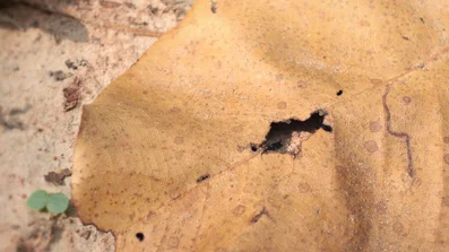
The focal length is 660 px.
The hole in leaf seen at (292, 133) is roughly 0.009 meters across.
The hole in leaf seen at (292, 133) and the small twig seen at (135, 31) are 0.071 meters apart.
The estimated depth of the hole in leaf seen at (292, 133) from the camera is 0.177 meters.
